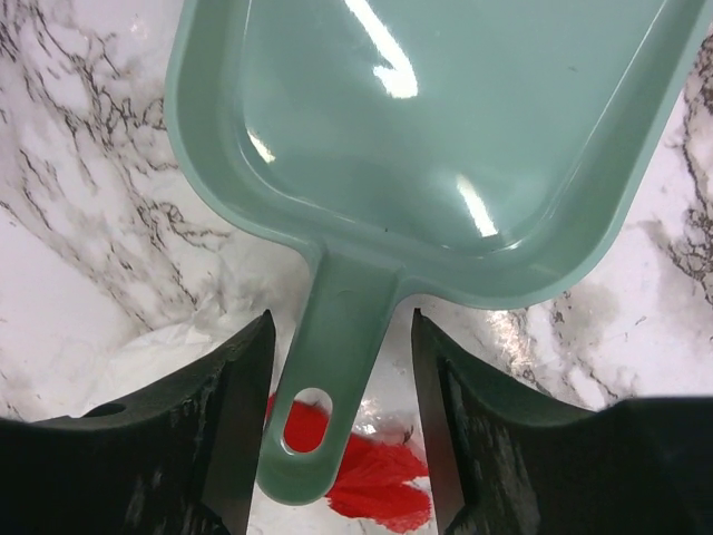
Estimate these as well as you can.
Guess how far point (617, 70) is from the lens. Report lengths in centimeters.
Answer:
14.0
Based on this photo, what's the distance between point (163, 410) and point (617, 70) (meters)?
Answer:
0.161
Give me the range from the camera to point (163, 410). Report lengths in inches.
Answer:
2.9
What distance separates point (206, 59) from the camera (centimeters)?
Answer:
13.5
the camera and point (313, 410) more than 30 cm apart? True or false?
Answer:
False.
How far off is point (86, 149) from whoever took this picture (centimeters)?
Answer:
15.7
